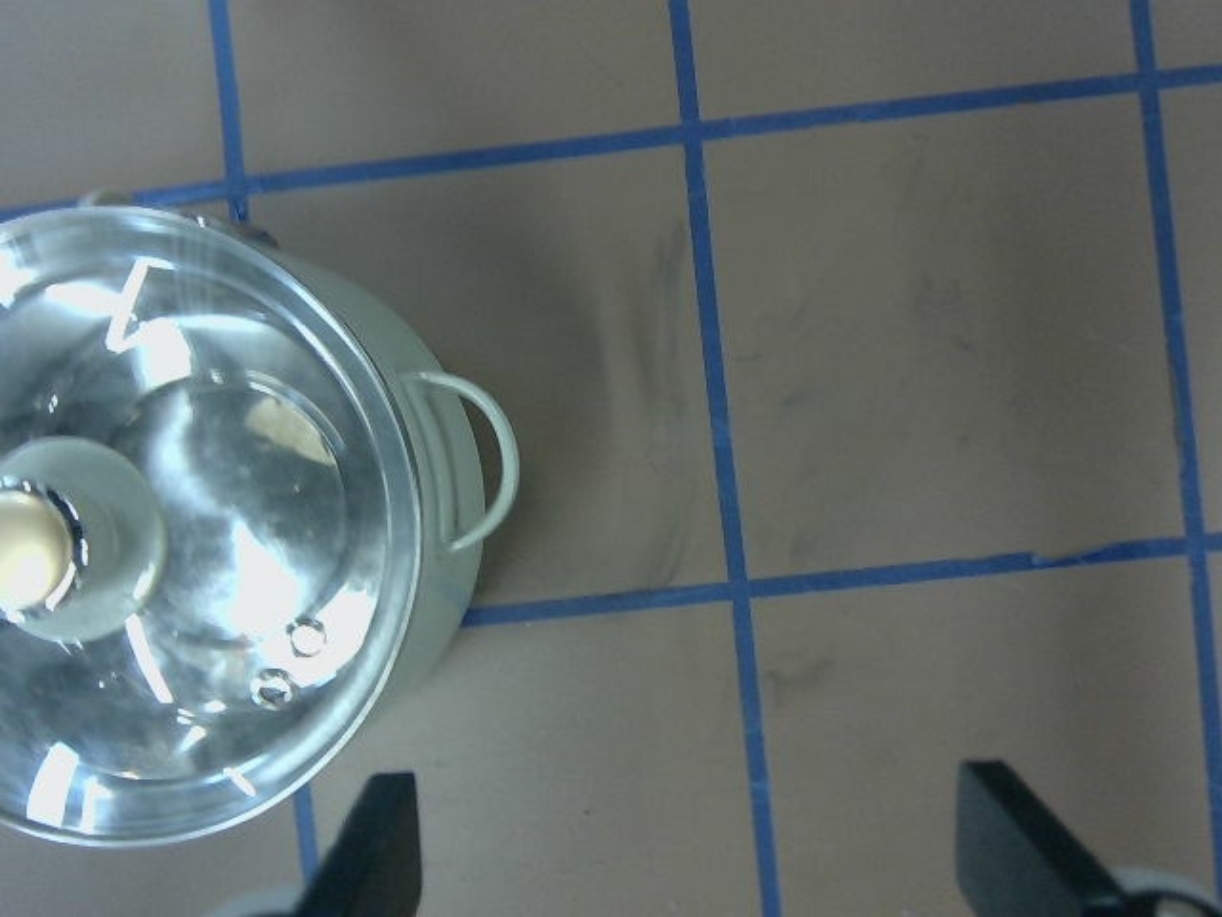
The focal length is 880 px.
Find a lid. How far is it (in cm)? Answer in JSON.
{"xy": [210, 497], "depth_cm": 40.0}
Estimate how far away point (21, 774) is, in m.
0.35
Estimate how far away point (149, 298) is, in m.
0.38
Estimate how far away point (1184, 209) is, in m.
0.45
